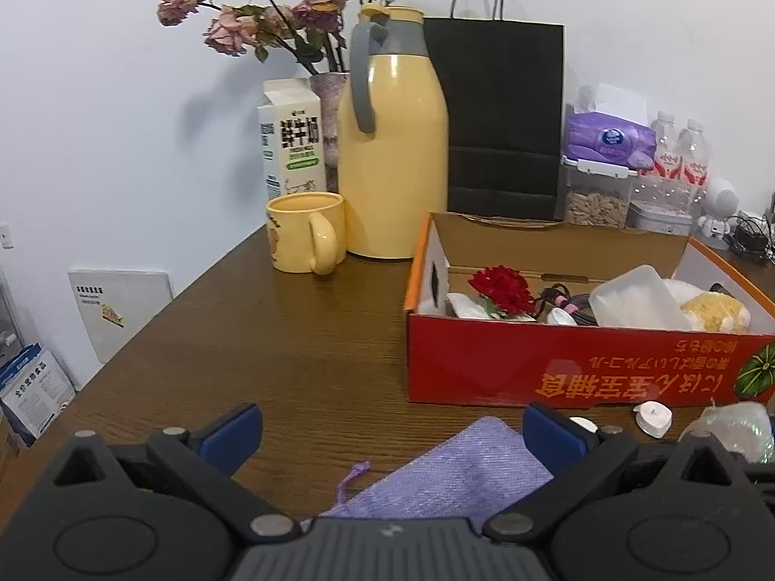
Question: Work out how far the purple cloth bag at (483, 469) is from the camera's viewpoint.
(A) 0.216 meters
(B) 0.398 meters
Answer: (A)

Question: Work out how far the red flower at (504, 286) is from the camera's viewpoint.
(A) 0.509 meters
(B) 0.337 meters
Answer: (B)

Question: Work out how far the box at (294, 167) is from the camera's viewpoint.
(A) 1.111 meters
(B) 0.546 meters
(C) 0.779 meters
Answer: (B)

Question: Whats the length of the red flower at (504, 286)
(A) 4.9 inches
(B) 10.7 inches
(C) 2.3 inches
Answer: (C)

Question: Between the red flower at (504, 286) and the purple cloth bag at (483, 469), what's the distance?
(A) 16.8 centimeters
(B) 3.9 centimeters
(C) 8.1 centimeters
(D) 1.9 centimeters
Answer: (A)

